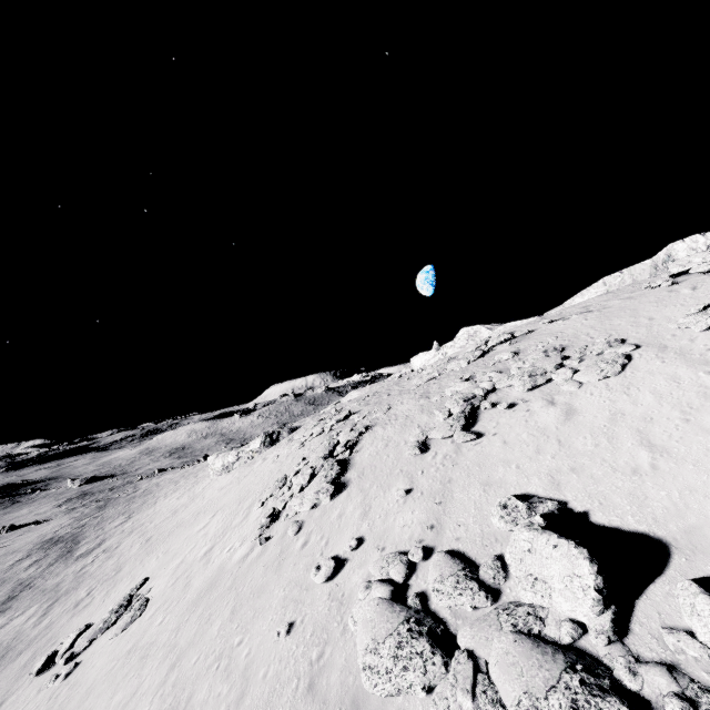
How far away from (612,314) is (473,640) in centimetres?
1725

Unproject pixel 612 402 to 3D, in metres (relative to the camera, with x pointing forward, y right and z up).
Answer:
(12.75, 9.26, -1.69)

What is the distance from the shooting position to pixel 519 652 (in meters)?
7.11

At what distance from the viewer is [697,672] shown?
5988 millimetres

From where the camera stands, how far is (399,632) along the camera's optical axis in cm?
863

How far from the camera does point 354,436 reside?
70.2ft

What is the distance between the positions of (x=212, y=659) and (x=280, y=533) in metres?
5.27

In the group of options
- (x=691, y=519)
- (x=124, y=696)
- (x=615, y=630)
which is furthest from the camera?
(x=124, y=696)

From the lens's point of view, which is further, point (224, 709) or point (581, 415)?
point (581, 415)

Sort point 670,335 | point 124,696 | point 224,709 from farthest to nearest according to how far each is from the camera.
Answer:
point 670,335 → point 124,696 → point 224,709

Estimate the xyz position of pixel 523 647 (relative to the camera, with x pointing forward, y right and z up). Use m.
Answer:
(7.18, 3.40, -5.92)

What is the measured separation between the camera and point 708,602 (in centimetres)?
641

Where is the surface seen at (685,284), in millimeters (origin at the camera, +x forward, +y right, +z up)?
(17297, 16081, 3432)

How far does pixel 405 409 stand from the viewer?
21.7m

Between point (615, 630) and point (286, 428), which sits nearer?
point (615, 630)

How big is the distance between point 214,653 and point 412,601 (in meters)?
7.21

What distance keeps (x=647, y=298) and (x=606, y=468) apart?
12.2 m

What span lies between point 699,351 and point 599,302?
10.3m

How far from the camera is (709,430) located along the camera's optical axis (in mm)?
9852

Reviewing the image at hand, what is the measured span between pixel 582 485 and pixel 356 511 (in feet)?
26.8

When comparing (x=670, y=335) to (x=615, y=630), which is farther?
(x=670, y=335)

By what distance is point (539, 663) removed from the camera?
22.3 ft

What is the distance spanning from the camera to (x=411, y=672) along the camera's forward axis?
306 inches
